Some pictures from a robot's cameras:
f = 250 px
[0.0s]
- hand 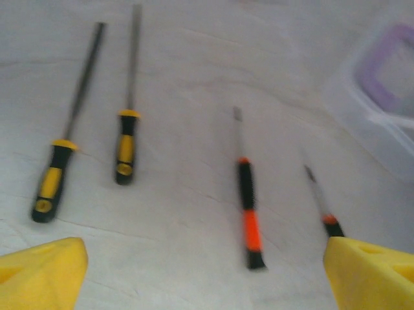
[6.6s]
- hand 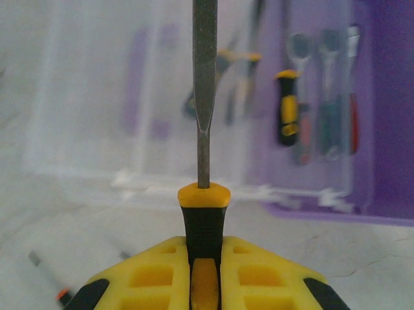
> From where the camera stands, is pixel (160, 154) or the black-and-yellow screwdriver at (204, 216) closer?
The black-and-yellow screwdriver at (204, 216) is nearer.
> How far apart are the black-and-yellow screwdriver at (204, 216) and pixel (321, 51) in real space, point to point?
My estimate is 29.5 centimeters.
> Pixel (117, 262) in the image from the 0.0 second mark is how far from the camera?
The depth is 19.2 centimeters.
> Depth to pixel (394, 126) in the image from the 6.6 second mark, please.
Pixel (394, 126) in the image from the 6.6 second mark sits about 26.5 centimeters away.
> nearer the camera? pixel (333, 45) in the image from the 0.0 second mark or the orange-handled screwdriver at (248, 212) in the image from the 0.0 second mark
The orange-handled screwdriver at (248, 212) in the image from the 0.0 second mark, I think.
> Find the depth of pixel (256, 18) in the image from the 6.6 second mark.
Its depth is about 30.2 centimeters.
